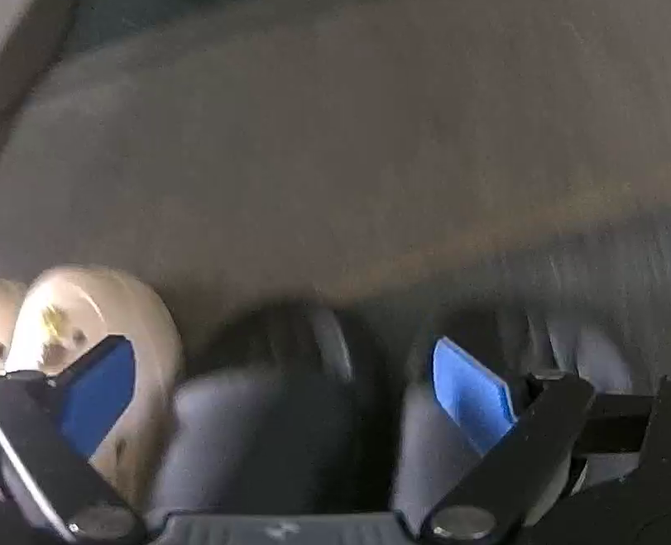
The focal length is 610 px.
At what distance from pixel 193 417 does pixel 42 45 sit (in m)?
0.59

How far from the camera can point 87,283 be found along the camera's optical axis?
343mm

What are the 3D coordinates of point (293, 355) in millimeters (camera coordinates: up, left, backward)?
(-40, 20, -298)

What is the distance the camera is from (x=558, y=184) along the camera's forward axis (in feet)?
1.07

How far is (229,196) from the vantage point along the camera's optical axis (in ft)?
1.39

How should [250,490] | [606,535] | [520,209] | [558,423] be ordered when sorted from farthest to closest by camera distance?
[520,209] → [250,490] → [558,423] → [606,535]

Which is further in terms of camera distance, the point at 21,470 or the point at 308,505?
the point at 308,505

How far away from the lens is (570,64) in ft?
1.18

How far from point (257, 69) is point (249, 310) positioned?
0.23 metres

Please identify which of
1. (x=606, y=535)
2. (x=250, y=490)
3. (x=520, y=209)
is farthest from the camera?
(x=520, y=209)

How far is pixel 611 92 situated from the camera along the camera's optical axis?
33.7 cm

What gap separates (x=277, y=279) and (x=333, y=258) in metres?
0.04

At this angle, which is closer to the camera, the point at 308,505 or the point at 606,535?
the point at 606,535

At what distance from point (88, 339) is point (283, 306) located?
0.365ft

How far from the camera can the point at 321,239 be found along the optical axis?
0.38 meters

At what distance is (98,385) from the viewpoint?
10.9cm

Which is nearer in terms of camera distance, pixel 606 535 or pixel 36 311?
pixel 606 535

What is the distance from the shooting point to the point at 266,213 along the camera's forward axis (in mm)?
401

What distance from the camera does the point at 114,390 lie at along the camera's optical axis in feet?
0.38

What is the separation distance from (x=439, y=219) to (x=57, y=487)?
0.30 m

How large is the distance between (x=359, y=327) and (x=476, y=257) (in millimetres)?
73

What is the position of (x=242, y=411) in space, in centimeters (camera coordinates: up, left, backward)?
(-6.3, 4.1, -27.0)

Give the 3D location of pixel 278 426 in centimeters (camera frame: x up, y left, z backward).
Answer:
(-6.7, 2.4, -26.2)
